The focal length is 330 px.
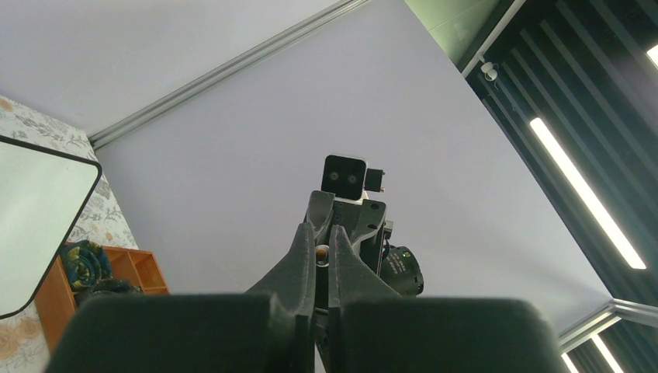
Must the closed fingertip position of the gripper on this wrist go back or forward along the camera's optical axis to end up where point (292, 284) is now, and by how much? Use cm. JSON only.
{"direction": "back", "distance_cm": 6.8}

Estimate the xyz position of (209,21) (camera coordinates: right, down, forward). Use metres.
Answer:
(-0.277, -0.386, 0.758)

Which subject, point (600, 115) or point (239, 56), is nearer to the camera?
point (239, 56)

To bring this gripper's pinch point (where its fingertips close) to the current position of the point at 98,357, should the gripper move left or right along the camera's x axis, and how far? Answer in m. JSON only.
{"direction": "left", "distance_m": 0.019}

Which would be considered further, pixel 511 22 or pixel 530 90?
pixel 530 90

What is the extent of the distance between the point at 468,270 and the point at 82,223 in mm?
861

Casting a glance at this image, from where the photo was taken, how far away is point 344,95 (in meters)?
0.916

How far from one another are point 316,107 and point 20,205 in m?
0.677

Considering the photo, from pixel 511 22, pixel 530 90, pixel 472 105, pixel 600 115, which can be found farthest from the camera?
pixel 530 90

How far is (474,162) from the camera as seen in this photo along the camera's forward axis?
86.9 cm

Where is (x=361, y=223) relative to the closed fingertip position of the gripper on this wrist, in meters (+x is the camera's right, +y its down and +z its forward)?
(0.027, 0.008, 0.120)

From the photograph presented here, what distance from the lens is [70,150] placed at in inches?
29.55

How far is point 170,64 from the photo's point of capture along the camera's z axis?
0.814 m

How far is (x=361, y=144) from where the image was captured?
0.891 metres

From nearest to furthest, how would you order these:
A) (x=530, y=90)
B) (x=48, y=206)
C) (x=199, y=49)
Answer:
(x=48, y=206)
(x=199, y=49)
(x=530, y=90)

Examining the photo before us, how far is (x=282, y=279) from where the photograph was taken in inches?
3.39

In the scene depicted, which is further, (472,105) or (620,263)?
(620,263)

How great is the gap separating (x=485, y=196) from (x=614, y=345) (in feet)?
8.889

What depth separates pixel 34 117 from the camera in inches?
27.38

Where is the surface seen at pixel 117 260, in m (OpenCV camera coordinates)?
(-0.424, 0.140, 0.657)

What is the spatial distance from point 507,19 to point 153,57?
2021 millimetres

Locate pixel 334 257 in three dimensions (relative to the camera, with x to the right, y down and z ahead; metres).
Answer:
(0.001, 0.021, 0.103)

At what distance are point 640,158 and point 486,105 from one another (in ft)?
3.646

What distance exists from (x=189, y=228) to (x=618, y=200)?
2457 millimetres

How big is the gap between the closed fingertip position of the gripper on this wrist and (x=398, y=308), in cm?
11.6

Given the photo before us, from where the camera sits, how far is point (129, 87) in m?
0.808

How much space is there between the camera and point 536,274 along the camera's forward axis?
0.822m
